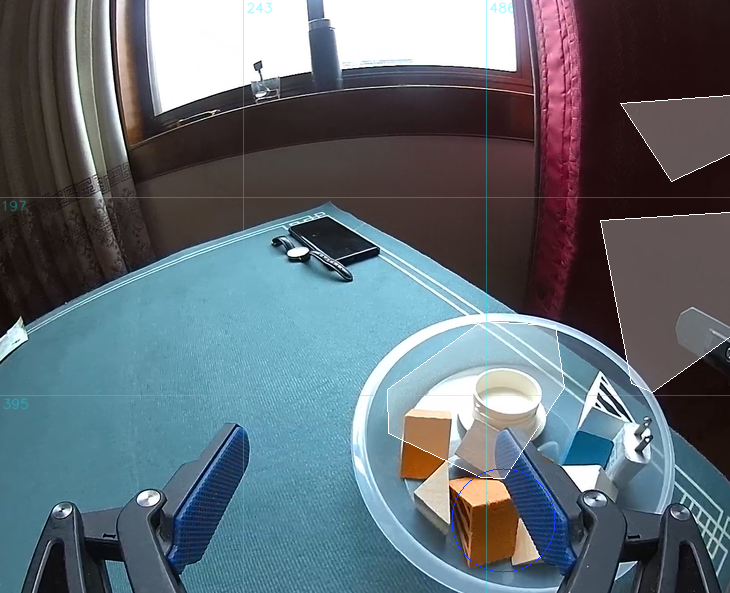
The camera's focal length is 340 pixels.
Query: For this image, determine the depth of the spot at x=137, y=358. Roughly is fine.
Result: Approx. 0.31 m.
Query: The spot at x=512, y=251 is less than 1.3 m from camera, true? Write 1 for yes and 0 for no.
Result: 1
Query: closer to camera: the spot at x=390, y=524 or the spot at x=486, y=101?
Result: The spot at x=390, y=524.
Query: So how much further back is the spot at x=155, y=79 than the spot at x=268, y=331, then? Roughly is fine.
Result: Approx. 0.36 m.
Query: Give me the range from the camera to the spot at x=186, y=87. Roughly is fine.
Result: Approx. 0.72 m.
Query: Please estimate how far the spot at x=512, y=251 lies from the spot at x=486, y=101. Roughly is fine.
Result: Approx. 0.37 m.
